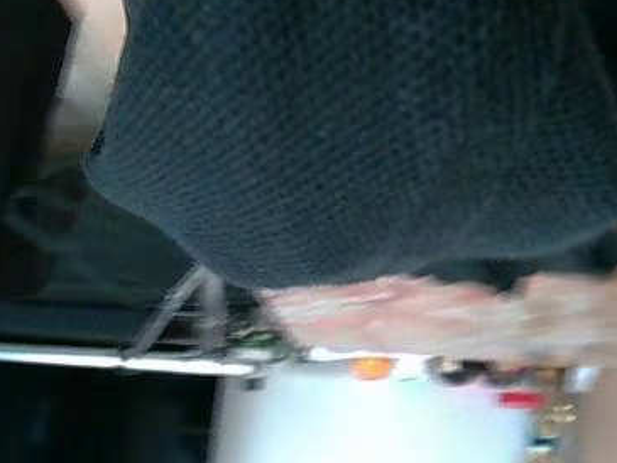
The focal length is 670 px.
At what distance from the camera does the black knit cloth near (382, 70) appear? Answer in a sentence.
The black knit cloth near (382, 70) sits 81 millimetres from the camera.
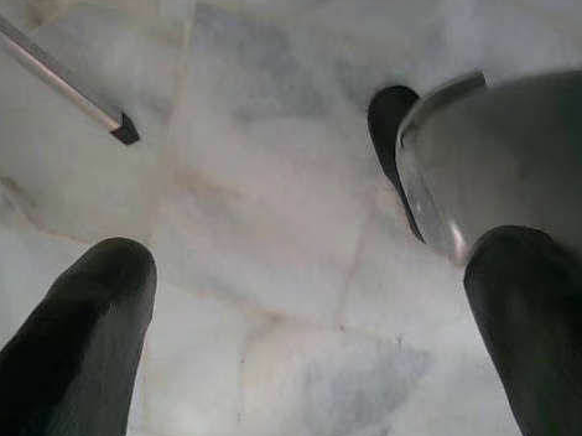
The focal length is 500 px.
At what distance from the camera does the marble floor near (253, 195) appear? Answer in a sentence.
The marble floor near (253, 195) sits 618 millimetres from the camera.
